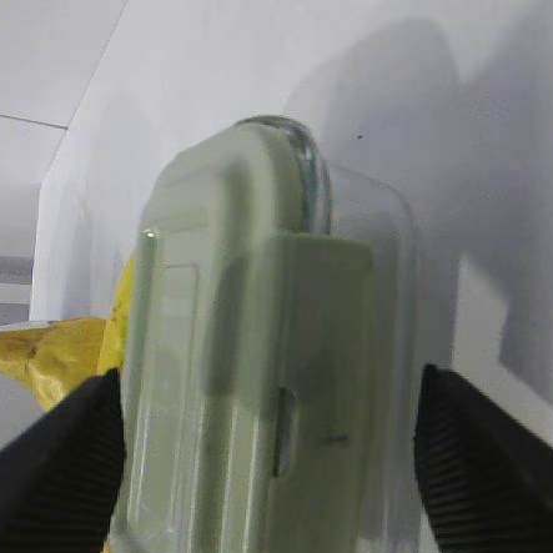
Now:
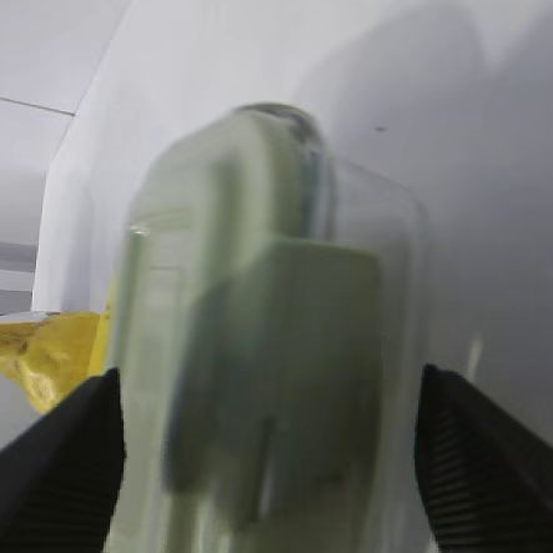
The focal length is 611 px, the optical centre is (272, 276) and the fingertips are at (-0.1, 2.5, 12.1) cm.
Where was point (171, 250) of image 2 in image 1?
[185, 249]
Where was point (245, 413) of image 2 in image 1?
[263, 383]
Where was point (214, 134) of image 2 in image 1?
[219, 144]
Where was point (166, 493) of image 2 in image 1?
[196, 455]
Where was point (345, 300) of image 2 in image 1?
[342, 285]
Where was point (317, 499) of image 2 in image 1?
[326, 459]
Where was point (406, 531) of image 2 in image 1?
[403, 501]
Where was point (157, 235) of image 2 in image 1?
[171, 236]
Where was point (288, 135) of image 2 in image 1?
[288, 143]
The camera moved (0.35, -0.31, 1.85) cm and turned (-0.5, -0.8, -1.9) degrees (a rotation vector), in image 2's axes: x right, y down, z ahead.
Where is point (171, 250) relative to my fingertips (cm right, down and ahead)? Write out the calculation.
Match in image 1: (185, 249)
Lens distortion: small
Corrected for the turn = (185, 249) rotated by (0.5, 0.8, 1.9) degrees = (195, 241)
Shift in x = 195 − 171 = 24 px
Pixels from centre = 195 − 272 = -77 px
Depth = (focal length × move right − pixels from centre × move ahead) ÷ shift = (611 × 0.35 − (-77) × 1.85) ÷ 24 = (213.85 − (-142.45)) ÷ 24 = 356.3 ÷ 24 = 14.8 cm
Right of the camera = (x − centre x) × depth ÷ focal length = (171 − 272) × 14.8 ÷ 611 = -2.4 cm
Down from the camera = (y − centre y) × depth ÷ focal length = (250 − 276) × 14.8 ÷ 611 = -0.6 cm
From the fingertips = (right, down, depth) − fingertips = (-2.4, -0.6, 14.8) − (-0.1, 2.5, 12.1) = (-2.3, -3.1, 2.7) cm
Between the fingers? no
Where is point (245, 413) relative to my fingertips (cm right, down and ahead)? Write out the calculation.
Match in image 1: (263, 383)
Lens distortion: small
Corrected for the turn = (263, 383) rotated by (0.5, 0.8, 1.9) degrees = (268, 377)
Shift in y = 377 − 413 = -36 px
Pixels from centre = 377 − 276 = 101 px
Depth = (focal length × move down − pixels from centre × move ahead) ÷ shift = (611 × (-0.31) − 101 × 1.85) ÷ (-36) = (-189.41 − 186.85) ÷ (-36) = -376.26 ÷ (-36) = 10.5 cm
Right of the camera = (x − centre x) × depth ÷ focal length = (245 − 272) × 10.5 ÷ 611 = -0.5 cm
Down from the camera = (y − centre y) × depth ÷ focal length = (413 − 276) × 10.5 ÷ 611 = 2.4 cm
From the fingertips = (right, down, depth) − fingertips = (-0.5, 2.4, 10.5) − (-0.1, 2.5, 12.1) = (-0.4, -0.1, -1.6) cm
Between the fingers? yes
